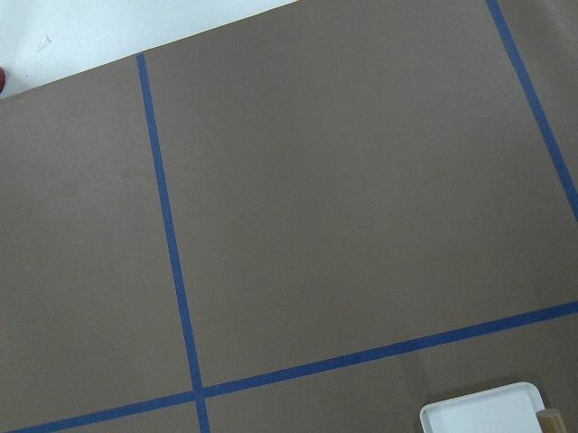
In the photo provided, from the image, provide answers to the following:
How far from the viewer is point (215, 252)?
0.448 meters

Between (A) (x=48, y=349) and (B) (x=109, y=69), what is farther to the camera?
(B) (x=109, y=69)

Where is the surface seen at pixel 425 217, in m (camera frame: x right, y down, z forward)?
(0.136, -0.001, 0.419)

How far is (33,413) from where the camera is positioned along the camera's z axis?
44.5 cm

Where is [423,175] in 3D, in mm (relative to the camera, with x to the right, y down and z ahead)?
(136, -44, 428)

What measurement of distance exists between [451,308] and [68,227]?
0.423 metres

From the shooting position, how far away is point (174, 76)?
19.64 inches

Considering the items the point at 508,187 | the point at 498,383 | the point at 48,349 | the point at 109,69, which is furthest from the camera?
the point at 109,69

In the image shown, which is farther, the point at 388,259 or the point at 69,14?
the point at 69,14

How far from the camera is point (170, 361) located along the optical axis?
1.419 feet

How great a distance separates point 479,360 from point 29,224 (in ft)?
1.662

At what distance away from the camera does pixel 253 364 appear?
1.372ft

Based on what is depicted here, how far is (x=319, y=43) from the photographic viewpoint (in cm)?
47.6

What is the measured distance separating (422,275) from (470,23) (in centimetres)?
27.8

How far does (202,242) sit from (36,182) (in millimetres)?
226

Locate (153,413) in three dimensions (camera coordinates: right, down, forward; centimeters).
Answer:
(-13.7, 19.7, 42.4)

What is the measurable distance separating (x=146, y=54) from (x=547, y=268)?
1.634ft

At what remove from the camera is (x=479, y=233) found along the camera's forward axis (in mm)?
408

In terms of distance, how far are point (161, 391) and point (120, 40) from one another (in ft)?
1.700

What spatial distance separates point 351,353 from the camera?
0.405 m

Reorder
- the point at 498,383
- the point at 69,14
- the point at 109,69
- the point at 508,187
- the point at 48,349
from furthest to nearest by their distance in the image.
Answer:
the point at 69,14 → the point at 109,69 → the point at 48,349 → the point at 508,187 → the point at 498,383

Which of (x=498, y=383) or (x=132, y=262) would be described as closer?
(x=498, y=383)

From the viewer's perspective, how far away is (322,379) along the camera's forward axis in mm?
405
